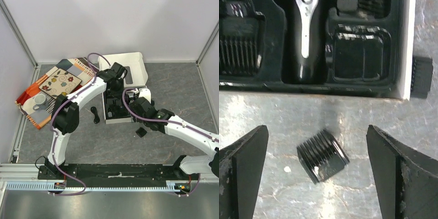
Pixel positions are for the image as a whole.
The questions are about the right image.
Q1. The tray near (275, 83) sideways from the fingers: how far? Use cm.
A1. left 4.0

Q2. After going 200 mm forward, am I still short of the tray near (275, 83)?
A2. Nope

